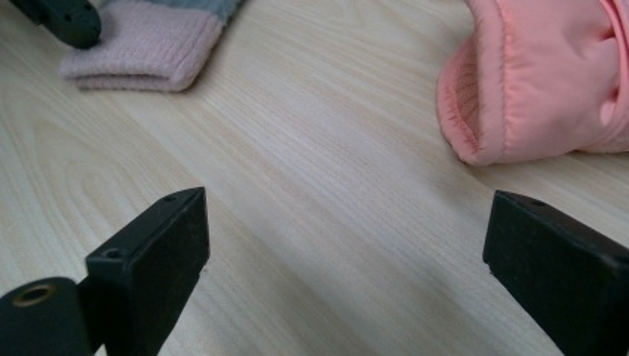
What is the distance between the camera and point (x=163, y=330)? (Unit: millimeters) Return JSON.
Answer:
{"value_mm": 69}
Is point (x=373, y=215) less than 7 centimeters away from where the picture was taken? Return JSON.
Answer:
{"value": false}
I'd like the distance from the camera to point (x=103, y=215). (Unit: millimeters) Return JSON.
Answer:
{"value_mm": 142}
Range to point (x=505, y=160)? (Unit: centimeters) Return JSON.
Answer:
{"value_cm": 11.8}
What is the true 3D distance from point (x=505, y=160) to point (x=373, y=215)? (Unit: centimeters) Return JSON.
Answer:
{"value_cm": 5.3}
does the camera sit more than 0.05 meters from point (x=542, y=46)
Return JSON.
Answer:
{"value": true}
